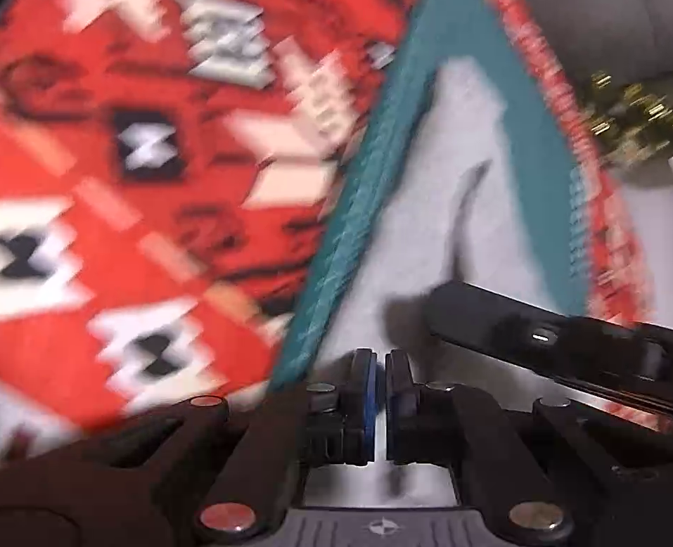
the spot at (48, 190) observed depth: 111 mm
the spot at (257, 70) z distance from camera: 168 mm
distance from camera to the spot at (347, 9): 216 mm
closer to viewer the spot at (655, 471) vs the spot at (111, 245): The spot at (655, 471)
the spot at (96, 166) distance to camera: 122 mm
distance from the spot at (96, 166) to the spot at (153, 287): 34 mm
